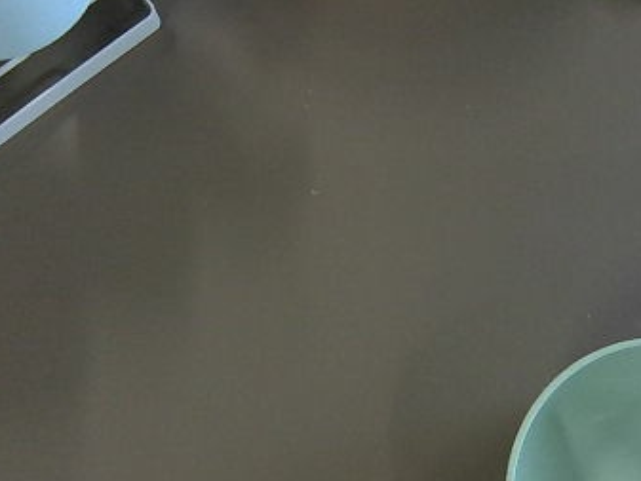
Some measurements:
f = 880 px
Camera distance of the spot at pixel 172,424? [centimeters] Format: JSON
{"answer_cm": 41.6}
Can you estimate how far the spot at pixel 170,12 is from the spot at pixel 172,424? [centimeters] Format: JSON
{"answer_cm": 20.4}
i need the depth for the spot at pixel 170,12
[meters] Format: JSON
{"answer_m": 0.454}
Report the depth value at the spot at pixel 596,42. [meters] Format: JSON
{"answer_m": 0.445}
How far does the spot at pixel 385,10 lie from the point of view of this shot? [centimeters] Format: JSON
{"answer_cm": 45.2}
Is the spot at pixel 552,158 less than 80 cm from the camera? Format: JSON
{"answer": true}
